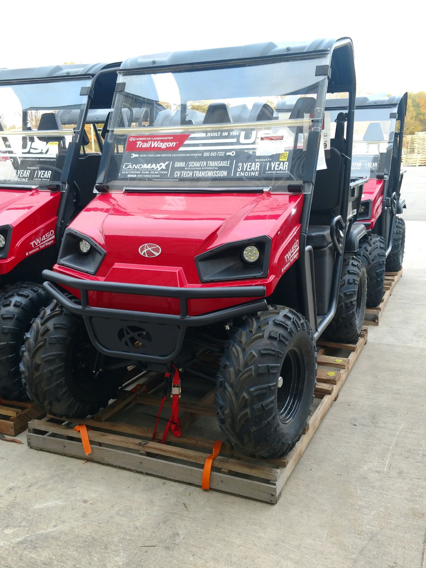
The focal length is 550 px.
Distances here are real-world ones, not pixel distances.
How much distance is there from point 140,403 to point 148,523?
4.01 ft

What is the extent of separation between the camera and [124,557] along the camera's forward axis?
2443mm

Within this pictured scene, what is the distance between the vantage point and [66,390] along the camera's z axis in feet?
10.3

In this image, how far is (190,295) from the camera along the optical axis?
266cm

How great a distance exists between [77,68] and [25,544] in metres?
3.58

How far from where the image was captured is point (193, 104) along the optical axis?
3574mm

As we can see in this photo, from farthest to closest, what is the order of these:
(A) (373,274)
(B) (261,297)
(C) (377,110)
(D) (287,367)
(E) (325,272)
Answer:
1. (C) (377,110)
2. (A) (373,274)
3. (E) (325,272)
4. (D) (287,367)
5. (B) (261,297)

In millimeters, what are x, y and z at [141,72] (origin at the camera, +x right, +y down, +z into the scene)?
(-490, -1443, 3736)

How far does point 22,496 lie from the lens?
2906 millimetres

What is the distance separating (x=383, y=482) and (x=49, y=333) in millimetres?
2017

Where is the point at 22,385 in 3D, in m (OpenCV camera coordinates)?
(-1.28, 0.68, 3.67)

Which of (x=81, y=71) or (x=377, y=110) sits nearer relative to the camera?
(x=81, y=71)

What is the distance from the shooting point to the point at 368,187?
6262 mm

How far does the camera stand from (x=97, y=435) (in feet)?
10.7

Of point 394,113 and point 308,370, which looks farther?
point 394,113

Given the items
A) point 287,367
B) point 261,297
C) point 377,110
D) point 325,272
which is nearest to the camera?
point 261,297

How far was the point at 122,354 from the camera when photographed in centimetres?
292

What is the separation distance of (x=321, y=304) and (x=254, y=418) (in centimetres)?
140

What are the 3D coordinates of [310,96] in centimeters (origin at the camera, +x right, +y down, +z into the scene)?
(58, -112, 328)

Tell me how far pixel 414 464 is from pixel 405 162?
36956mm

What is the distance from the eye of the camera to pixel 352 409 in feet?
12.7

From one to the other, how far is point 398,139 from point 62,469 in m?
5.79

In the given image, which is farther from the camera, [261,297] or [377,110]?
[377,110]
